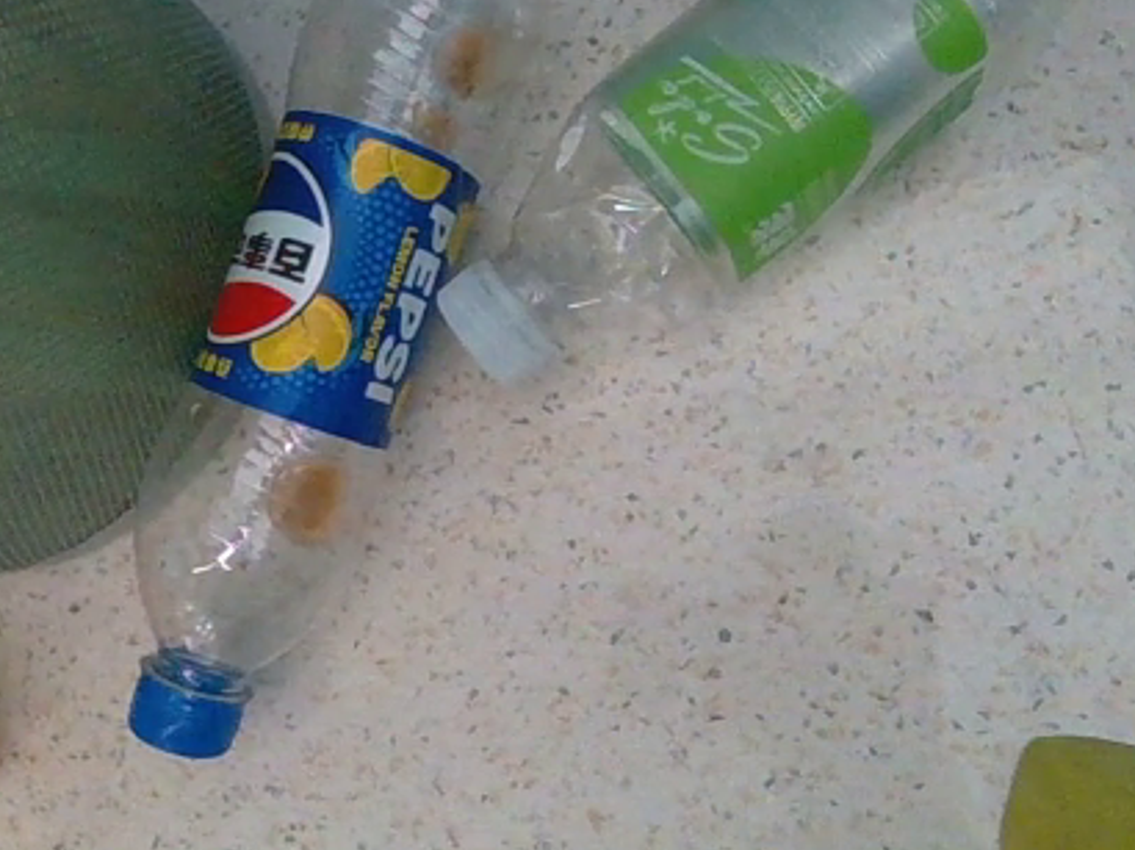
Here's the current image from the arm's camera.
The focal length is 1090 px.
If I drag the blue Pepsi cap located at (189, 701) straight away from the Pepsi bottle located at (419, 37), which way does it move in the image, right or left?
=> left
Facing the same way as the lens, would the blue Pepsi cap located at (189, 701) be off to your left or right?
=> left
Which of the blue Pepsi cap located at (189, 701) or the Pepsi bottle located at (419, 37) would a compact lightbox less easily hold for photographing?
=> the Pepsi bottle
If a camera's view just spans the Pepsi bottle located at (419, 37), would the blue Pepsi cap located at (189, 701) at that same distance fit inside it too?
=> yes
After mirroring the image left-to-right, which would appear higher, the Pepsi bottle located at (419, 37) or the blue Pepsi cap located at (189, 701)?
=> the Pepsi bottle
